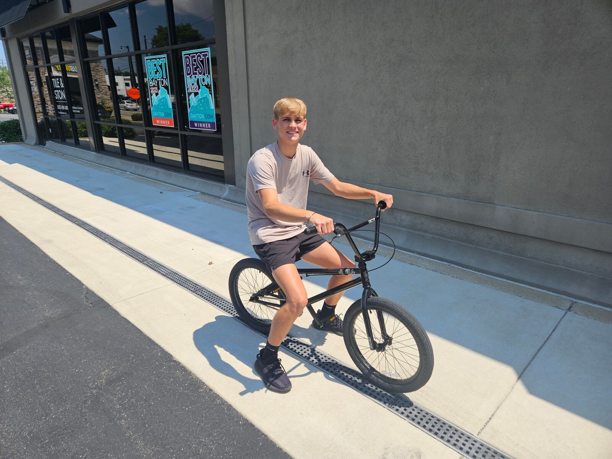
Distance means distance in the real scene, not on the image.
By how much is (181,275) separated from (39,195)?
17.4ft

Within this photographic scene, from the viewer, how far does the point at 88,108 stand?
11.5m

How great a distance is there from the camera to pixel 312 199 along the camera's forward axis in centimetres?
633

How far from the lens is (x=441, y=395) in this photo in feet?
8.68

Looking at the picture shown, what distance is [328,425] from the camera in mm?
2412

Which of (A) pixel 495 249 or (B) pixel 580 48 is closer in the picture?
(B) pixel 580 48

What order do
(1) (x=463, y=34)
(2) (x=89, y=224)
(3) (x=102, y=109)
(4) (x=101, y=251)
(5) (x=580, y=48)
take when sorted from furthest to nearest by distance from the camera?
(3) (x=102, y=109) → (2) (x=89, y=224) → (4) (x=101, y=251) → (1) (x=463, y=34) → (5) (x=580, y=48)

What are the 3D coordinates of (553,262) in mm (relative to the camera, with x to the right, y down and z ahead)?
(2558, 338, 4043)

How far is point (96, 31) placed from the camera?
1063 cm

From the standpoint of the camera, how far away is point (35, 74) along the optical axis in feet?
46.4

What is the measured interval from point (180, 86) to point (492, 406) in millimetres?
8301

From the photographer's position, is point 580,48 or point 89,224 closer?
point 580,48

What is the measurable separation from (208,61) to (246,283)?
5.73 m

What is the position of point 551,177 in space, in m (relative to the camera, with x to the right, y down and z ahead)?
(2.43, -0.52, 3.88)

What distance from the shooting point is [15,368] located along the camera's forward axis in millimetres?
2902

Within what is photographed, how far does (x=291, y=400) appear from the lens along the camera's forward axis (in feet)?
8.61

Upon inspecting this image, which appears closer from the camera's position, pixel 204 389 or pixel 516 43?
pixel 204 389

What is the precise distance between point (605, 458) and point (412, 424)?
103 centimetres

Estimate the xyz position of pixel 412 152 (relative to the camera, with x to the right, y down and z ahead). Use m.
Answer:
(1.33, -0.96, 4.86)

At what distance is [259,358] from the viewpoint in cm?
287

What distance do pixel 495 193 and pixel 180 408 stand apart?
3.73m

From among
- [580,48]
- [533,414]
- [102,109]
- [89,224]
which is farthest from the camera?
[102,109]

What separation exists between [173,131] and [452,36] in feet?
21.5
